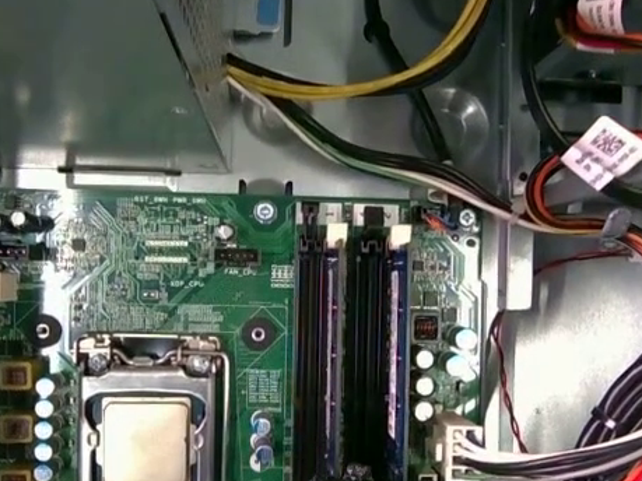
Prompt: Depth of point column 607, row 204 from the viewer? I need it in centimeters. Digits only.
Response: 18.6

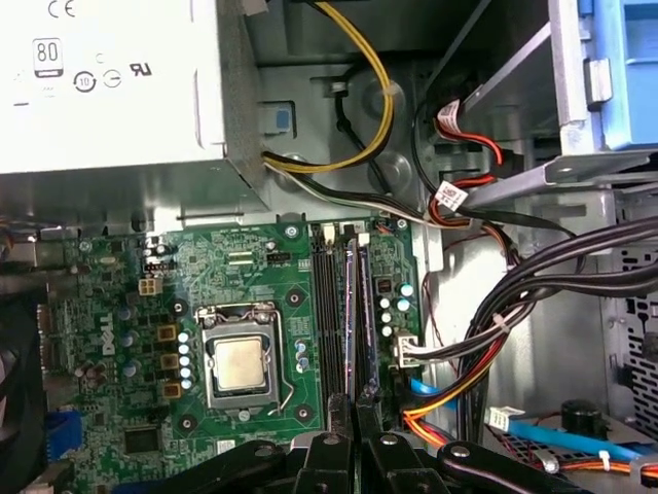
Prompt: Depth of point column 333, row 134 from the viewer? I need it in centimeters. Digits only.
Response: 28.0

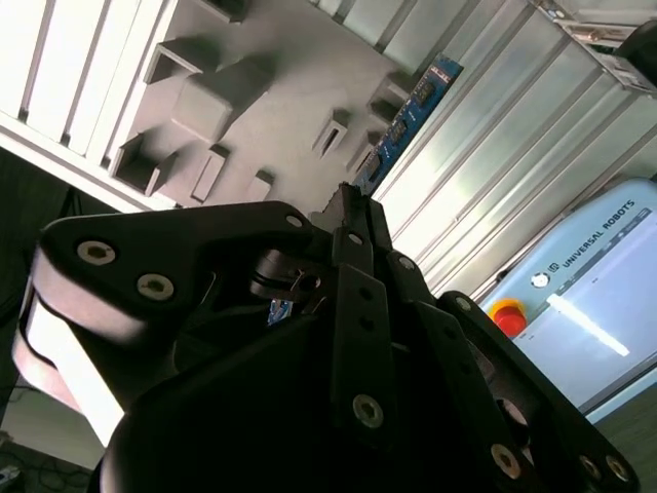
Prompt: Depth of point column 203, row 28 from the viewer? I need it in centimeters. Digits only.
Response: 32.1

